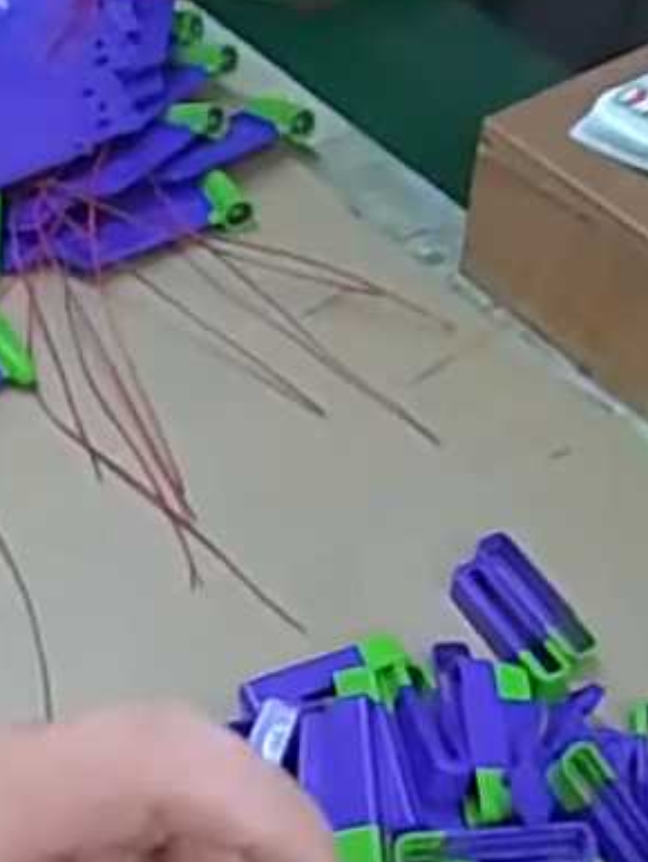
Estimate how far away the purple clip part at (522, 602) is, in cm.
37.8
